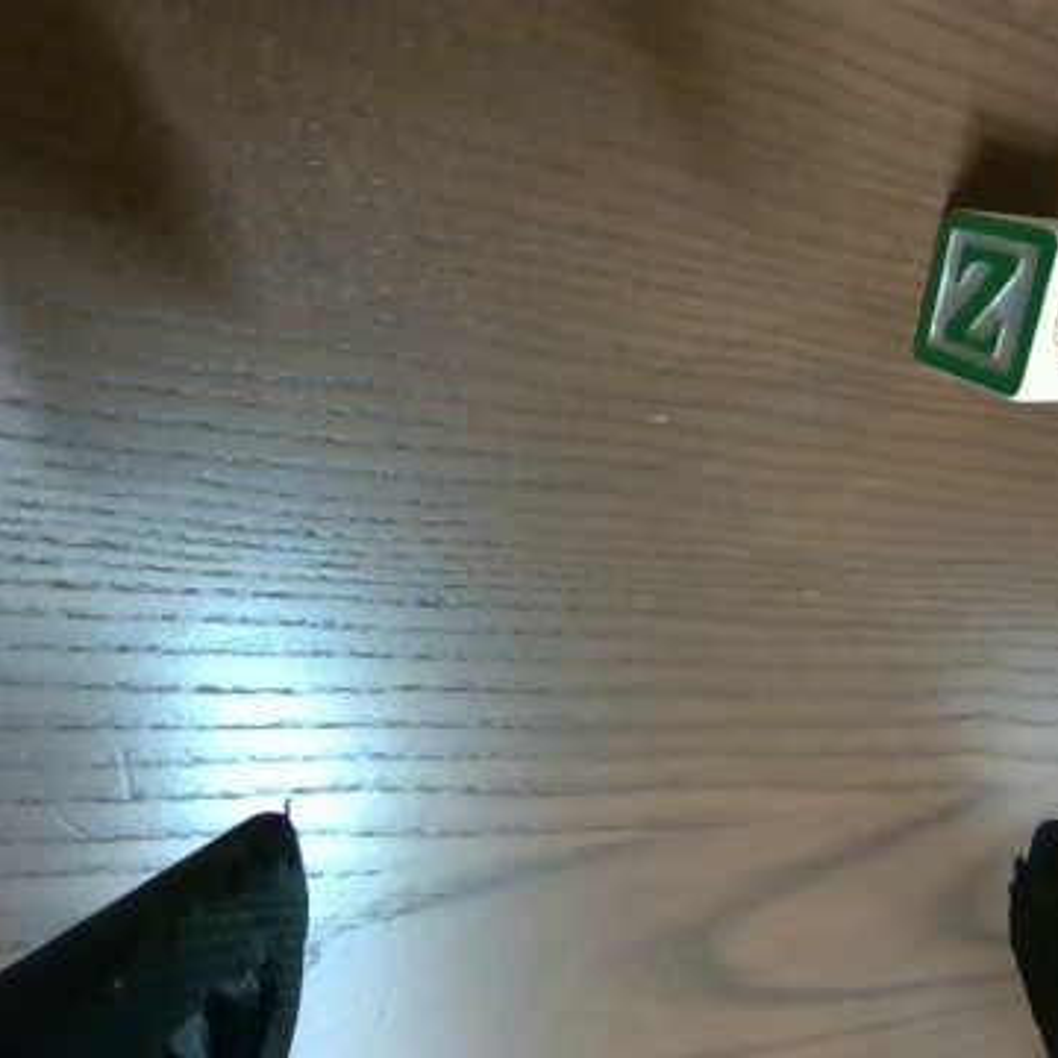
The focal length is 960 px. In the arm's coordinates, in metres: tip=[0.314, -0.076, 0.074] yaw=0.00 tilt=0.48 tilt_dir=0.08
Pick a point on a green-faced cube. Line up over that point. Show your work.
Green-faced cube: pixel (1044, 295)
Where the gripper would land: (432, 544)
Gap right in the image ≈ 0.101 m
Gap up in the image ≈ 0.040 m
Image right, in the arm's axes = (cos(yaw), sin(yaw)) = (cos(0.00), sin(0.00)) = (1.000, 0.000)
Image up, in the arm's axes = (-sin(yaw), cos(yaw)) = (0.000, 1.000)
Move = gap right × image right + gap up × image up = 0.101 × (1.000, 0.000) + 0.040 × (0.000, 1.000) = (0.101, 0.040) m
Goal = tip + move = (0.314, -0.076) + (0.101, 0.040) = (0.415, -0.036) m
Distance to move = √(0.101² + 0.040²) = 0.109 m
Lined up before the move (within 0.02 m)? 0.109 ≥ 0.02, so no
